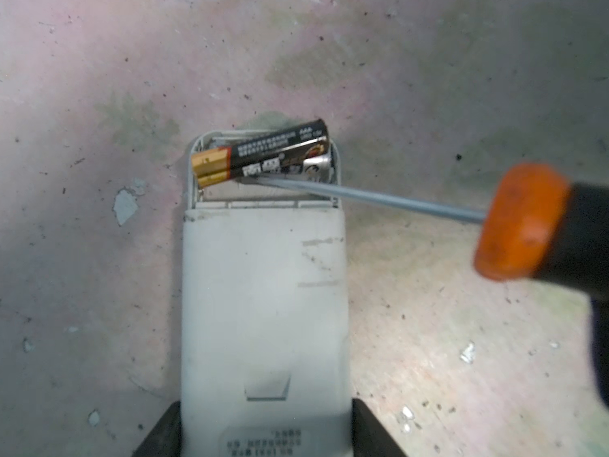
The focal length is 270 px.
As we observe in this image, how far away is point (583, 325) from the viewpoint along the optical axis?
0.352 ft

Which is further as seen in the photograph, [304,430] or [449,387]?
[449,387]

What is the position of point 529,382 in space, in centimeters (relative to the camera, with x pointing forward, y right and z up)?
(10.2, 7.6, -5.0)

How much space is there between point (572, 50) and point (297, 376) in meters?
0.150

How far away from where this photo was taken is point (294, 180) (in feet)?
0.323

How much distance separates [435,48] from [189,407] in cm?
14.6

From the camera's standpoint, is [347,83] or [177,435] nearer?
[177,435]

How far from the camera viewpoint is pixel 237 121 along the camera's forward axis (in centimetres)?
10.4

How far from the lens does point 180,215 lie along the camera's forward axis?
96mm

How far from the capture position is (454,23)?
0.121 metres

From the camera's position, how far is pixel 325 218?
9.1 centimetres

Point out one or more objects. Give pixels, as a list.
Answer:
- white remote control (261, 292)

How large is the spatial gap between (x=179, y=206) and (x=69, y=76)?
2.60 inches

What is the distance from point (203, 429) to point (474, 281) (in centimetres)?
10.1

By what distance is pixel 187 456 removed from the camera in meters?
0.070

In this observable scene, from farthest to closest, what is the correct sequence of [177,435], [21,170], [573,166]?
[573,166], [21,170], [177,435]

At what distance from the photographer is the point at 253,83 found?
0.108 meters

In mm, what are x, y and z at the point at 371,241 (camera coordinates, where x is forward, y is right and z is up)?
(103, 23, -5)
